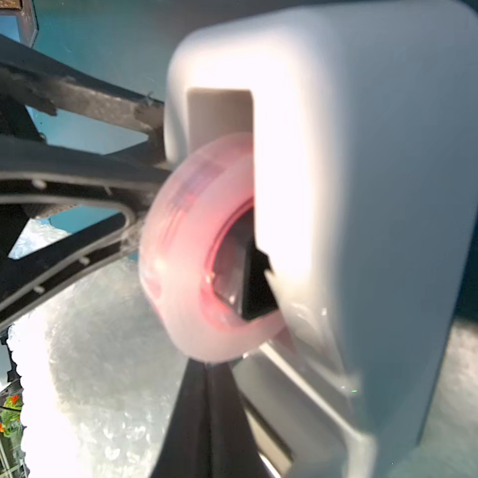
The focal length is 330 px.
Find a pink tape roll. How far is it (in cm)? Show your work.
Location: (207, 193)
Opposite edges: (187, 157), (222, 361)
Apparent size = sqrt((222 - 187)^2 + (361 - 157)^2) = 207 px
Actual size: about 4.2 cm
Distance = focal length * actual size / apparent size = 330 * 4.2 / 207 = 6.7 cm
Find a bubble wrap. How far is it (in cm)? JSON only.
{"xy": [98, 360], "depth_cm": 17.3}
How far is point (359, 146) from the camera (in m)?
0.05
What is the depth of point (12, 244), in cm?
11.1
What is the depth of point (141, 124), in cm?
9.8
